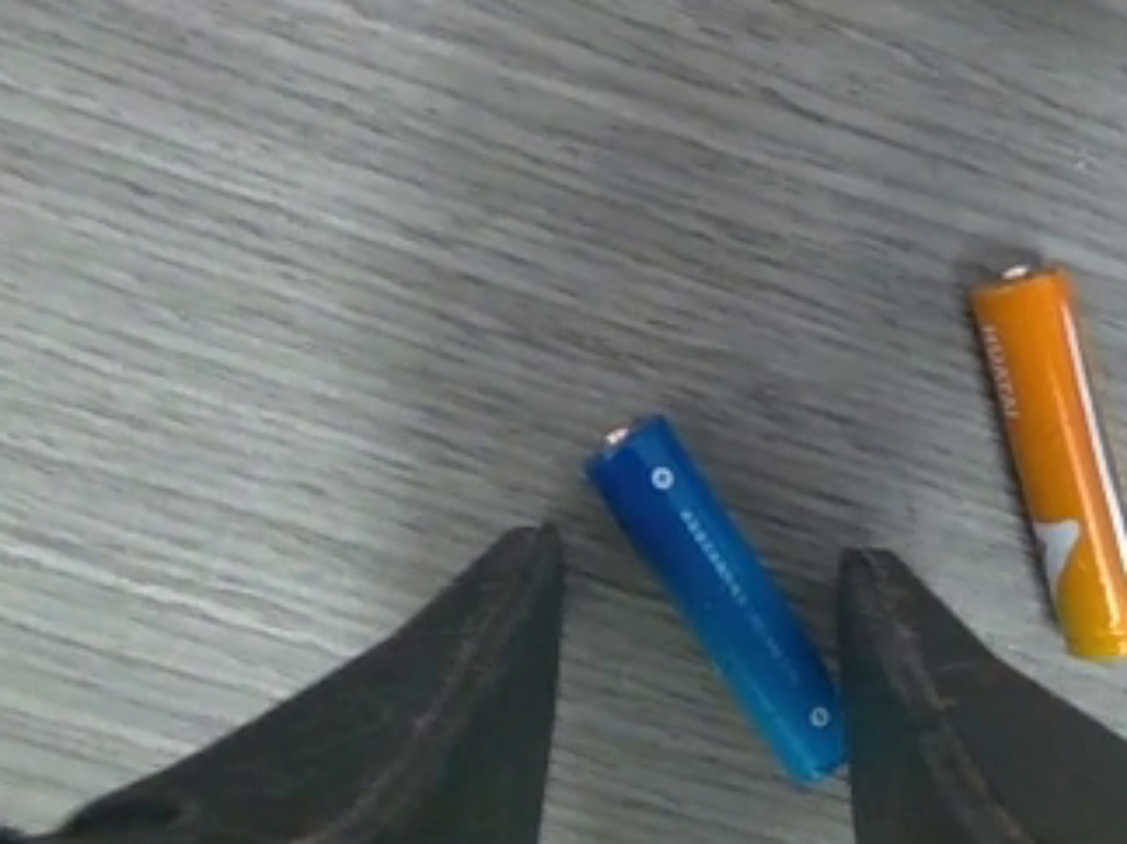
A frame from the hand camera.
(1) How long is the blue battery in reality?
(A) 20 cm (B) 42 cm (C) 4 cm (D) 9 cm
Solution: C
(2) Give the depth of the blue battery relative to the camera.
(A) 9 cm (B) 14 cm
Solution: B
